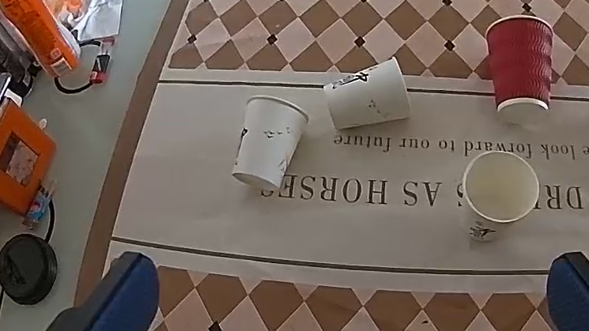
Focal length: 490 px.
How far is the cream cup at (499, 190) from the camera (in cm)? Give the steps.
Actual span ≈ 7.8 cm
Edge pixels: (485, 151), (511, 224)
Apparent span = √((511 − 485)² + (224 − 151)²) = 77 px
Distance = focal length × actual span / apparent span = 490 × 7.8 / 77 = 49.6 cm
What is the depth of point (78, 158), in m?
0.59
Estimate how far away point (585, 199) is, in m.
0.53
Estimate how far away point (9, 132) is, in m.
0.51
